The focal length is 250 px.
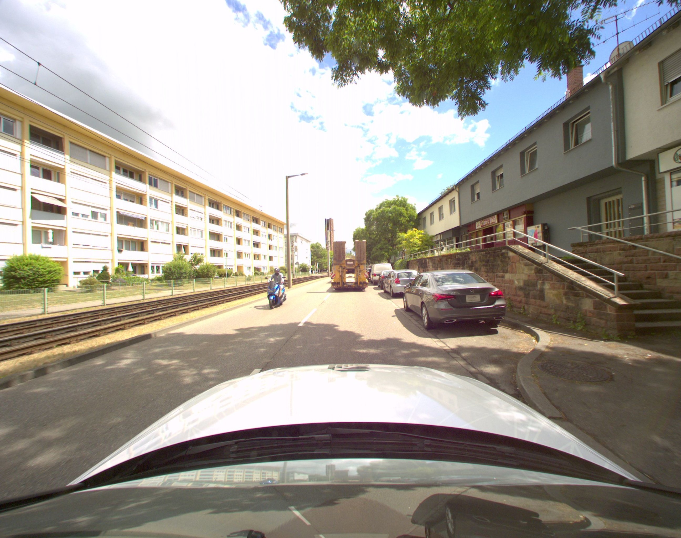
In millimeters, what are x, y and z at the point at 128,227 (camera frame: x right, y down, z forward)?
(-23240, -4190, 27274)

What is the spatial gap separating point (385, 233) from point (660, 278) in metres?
28.4

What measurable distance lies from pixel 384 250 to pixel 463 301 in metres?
22.5

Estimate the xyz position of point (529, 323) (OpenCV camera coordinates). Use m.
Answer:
(4.16, 1.25, 5.74)

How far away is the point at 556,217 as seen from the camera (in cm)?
1190

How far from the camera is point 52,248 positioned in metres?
20.9

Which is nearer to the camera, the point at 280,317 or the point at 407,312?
the point at 280,317

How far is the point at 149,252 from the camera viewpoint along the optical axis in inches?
1167

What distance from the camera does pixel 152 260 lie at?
3019 centimetres

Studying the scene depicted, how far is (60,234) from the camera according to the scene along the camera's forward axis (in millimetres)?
21967

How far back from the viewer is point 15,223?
750 inches

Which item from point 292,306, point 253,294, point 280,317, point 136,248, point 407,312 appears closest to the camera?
point 280,317

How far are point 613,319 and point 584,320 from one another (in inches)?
22.5

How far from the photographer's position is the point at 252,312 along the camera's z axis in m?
9.29

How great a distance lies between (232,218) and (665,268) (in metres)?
50.6

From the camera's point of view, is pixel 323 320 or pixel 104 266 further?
pixel 104 266

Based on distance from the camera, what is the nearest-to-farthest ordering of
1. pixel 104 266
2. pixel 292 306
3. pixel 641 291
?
pixel 641 291 → pixel 292 306 → pixel 104 266

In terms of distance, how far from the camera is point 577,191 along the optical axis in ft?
35.3

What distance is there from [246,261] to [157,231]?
20269mm

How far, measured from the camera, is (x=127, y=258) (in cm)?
2701

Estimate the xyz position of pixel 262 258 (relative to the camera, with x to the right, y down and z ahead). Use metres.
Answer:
(-18.85, -1.92, 58.36)

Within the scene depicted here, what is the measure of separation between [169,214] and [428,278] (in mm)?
36794
